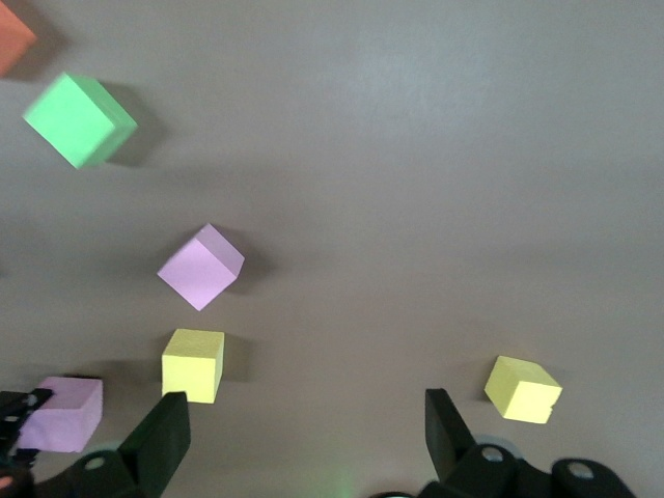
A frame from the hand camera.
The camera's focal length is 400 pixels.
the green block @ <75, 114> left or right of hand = left
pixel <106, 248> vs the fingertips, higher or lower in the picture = higher
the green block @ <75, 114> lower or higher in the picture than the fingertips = higher
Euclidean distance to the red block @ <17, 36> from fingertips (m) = 0.448
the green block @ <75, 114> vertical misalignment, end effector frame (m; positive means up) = 0.161
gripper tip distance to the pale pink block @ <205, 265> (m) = 0.291
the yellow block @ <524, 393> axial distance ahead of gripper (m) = 0.328
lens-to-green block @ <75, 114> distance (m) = 0.369
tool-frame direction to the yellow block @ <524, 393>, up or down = down
